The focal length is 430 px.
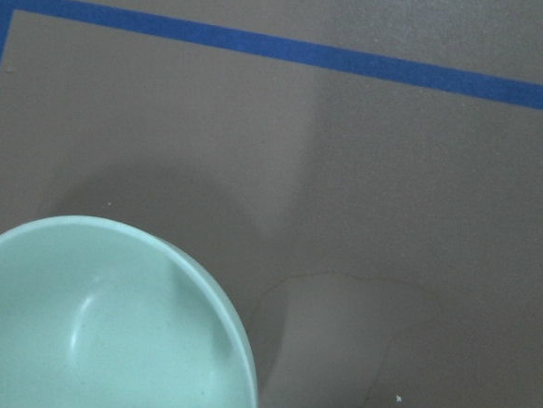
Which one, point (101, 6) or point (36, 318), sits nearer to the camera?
point (36, 318)

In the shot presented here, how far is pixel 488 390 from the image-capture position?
0.594 feet

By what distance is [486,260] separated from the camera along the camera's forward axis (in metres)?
0.183

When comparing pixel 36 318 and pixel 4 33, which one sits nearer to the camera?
pixel 36 318

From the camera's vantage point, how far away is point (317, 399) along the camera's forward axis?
194 mm

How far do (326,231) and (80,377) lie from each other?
0.136 meters

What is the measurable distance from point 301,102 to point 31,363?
0.171m

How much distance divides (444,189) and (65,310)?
18.0 cm

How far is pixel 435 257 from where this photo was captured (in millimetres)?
187

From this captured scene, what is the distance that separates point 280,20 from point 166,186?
95 millimetres

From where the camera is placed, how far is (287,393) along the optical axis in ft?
0.644

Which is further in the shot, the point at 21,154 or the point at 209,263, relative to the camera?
the point at 21,154

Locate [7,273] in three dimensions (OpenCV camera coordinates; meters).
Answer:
(-0.107, 0.028, 0.174)

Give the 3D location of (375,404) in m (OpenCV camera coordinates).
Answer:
(0.045, 0.088, 0.189)

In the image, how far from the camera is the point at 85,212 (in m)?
0.218

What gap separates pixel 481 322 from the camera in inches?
7.19

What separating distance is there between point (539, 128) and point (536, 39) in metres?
0.037

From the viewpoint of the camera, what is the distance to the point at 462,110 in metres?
0.187

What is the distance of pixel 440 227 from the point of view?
0.613ft

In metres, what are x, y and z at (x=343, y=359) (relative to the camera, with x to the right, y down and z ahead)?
(0.032, 0.069, 0.192)
